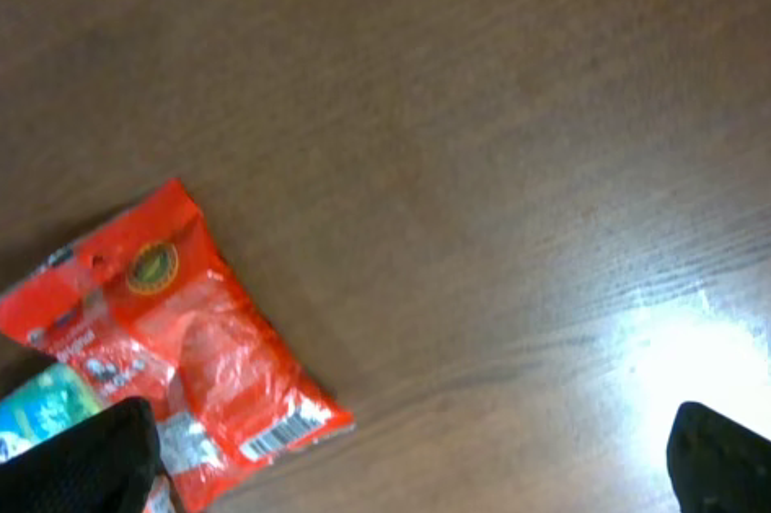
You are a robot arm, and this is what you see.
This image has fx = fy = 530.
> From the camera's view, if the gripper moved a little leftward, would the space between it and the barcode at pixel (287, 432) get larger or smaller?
Smaller
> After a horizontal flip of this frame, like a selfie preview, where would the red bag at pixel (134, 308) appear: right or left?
Right
